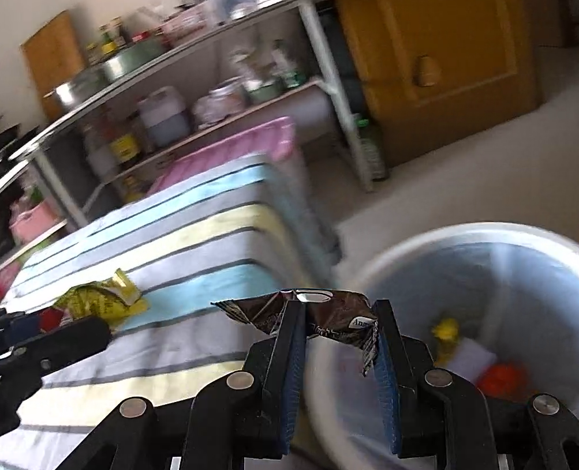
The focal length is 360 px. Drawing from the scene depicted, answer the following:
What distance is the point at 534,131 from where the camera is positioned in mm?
1136

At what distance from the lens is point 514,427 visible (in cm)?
5.8

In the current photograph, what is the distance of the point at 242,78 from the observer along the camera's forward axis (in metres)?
1.28

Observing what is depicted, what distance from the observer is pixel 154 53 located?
3.194 ft

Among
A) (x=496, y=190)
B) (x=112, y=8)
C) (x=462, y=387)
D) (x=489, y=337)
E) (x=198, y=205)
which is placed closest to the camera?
(x=462, y=387)

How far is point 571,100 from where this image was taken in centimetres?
120.5

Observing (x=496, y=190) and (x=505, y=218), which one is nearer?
(x=505, y=218)

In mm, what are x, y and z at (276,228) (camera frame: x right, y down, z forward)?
(-14, -7, 385)

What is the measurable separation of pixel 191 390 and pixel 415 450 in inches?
7.77

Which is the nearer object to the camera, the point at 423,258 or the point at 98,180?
the point at 423,258

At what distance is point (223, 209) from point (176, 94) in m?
1.06

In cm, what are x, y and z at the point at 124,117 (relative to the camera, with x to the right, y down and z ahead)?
(-69.5, -47.1, 130.5)

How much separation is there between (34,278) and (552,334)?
30.04 inches

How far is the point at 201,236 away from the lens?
38.7 centimetres

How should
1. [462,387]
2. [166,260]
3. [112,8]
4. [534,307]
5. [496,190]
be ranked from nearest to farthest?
[462,387]
[534,307]
[166,260]
[496,190]
[112,8]

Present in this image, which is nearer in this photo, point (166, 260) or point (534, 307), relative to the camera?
point (534, 307)

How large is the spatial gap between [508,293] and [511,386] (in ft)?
0.29

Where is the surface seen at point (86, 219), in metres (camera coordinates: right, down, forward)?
(-0.750, -0.051, 1.159)

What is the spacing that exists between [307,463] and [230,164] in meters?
0.42

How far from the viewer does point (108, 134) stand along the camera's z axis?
1237 mm

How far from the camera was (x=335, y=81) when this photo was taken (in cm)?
101.3

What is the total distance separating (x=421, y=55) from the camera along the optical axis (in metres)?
1.08

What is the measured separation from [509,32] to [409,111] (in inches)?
22.31
